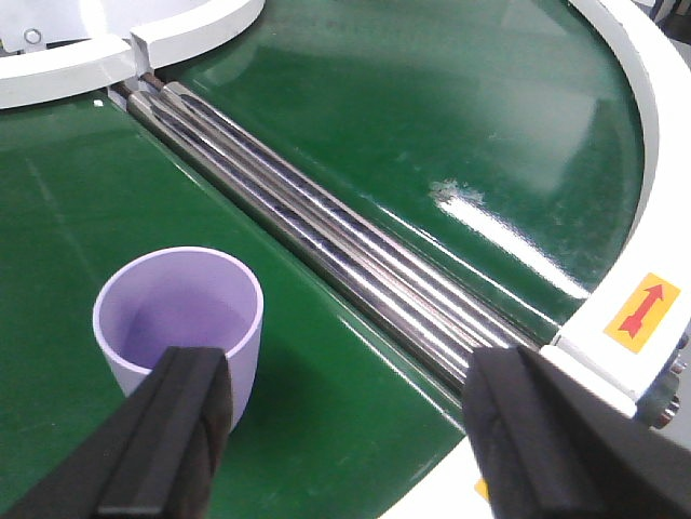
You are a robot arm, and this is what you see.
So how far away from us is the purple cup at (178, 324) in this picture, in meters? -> 0.310
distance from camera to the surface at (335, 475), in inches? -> 12.2
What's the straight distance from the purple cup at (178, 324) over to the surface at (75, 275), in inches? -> 5.2
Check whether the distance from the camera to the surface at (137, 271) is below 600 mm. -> Yes
